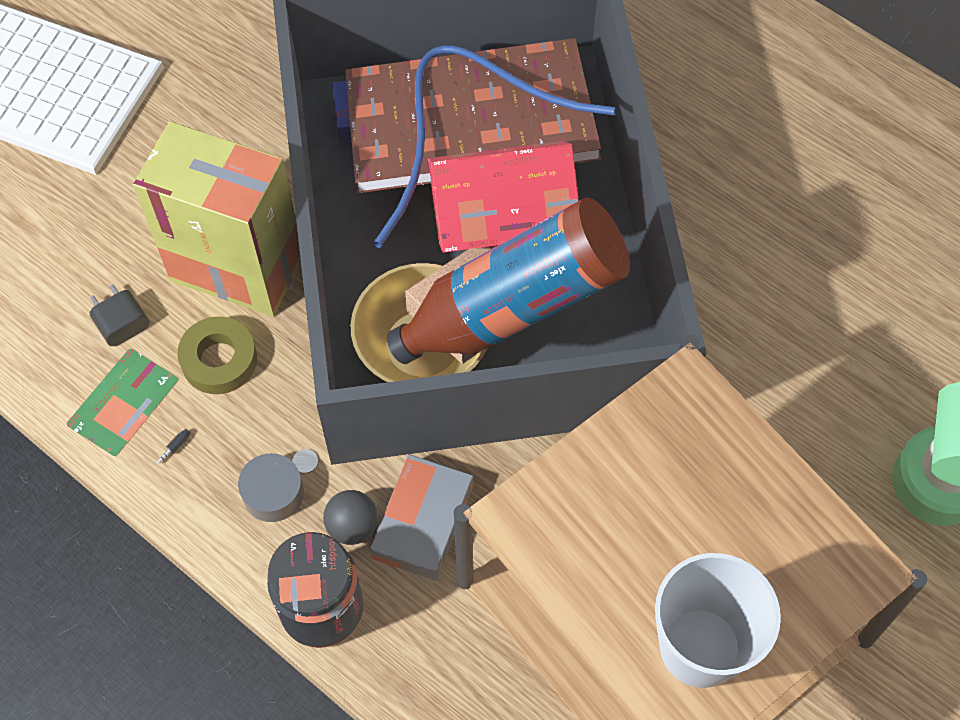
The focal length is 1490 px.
Okay, the spot at 407,57 versus the jar at 315,589: which one's closer to the camera?
A: the spot at 407,57
B: the jar at 315,589
B
From where this photo was taken, how far away is the box at 500,192?
A: 11.27 m
B: 2.51 m
C: 1.19 m
D: 5.32 m
C
Distance of the book at 465,110 from the lens?
A: 2.62 m
B: 1.29 m
C: 0.63 m
D: 0.31 m
B
distance from camera to the spot at 612,313?
A: 0.69 m
B: 0.37 m
C: 1.29 m
C
What's the 3D distance the box at 500,192 to the jar at 315,589?
A: 0.08 m
B: 0.35 m
C: 0.17 m
B
How far does the spot at 383,158 lie from the point of view of this shot?
A: 1.26 m
B: 2.15 m
A
